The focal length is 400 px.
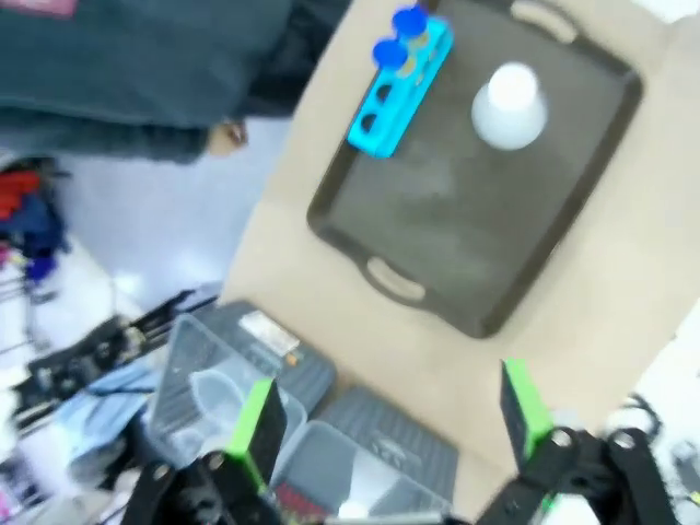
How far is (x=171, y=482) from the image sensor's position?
8.6 centimetres

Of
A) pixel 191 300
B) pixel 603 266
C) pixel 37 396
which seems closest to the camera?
pixel 603 266

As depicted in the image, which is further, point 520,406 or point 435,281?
point 435,281

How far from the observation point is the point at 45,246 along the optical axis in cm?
217.3

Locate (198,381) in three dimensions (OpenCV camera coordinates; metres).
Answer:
(-0.224, 0.163, 0.532)

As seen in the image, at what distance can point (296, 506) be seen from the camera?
0.631 m

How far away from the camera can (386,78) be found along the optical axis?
0.404 m

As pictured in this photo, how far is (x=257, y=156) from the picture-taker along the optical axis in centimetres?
156.7

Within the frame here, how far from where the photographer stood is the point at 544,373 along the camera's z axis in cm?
47.3

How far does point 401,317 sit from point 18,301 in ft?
11.591

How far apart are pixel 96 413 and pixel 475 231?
1877 mm

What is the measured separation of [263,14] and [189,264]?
5.128 ft

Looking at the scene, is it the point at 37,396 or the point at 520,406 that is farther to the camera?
the point at 37,396

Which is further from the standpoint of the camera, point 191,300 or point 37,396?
point 191,300

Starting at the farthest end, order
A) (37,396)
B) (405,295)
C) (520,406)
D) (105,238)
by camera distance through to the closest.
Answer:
(105,238)
(37,396)
(405,295)
(520,406)

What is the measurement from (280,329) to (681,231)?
22.76 inches

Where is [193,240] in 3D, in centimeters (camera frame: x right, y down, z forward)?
(-76.1, -13.7, 178.5)

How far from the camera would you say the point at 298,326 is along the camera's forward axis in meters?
0.591

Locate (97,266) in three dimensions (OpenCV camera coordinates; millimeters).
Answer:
(-1596, -16, 2133)

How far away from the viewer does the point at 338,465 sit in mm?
619

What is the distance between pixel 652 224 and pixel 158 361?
7.277 feet

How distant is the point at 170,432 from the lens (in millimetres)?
627

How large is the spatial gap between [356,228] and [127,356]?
1.088 metres
